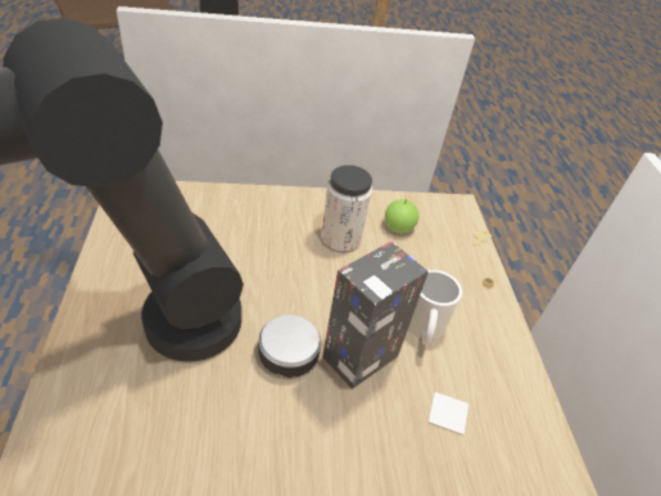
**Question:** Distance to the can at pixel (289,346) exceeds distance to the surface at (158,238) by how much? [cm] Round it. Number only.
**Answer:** 13

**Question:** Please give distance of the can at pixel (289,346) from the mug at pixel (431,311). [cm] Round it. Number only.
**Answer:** 20

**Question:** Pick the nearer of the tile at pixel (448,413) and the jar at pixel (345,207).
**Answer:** tile

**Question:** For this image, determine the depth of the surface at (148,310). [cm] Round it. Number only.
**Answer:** 70

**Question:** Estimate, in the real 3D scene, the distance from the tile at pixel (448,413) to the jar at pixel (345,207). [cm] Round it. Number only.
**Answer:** 33

